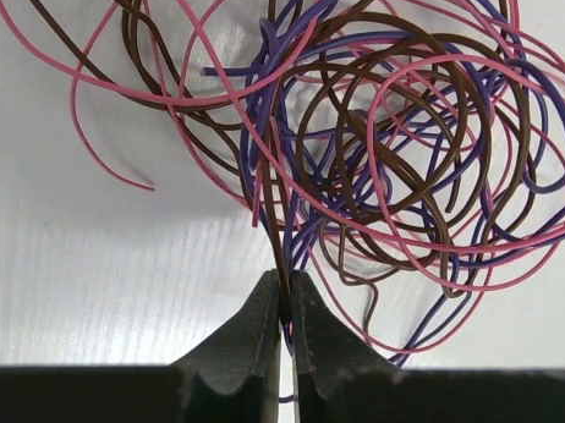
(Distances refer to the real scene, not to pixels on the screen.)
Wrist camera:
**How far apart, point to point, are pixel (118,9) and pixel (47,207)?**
0.065 meters

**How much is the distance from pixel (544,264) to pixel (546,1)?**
0.116 meters

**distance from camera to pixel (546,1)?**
0.170 meters

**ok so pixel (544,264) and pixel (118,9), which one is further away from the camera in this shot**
pixel (544,264)

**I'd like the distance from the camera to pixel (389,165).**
0.160 meters

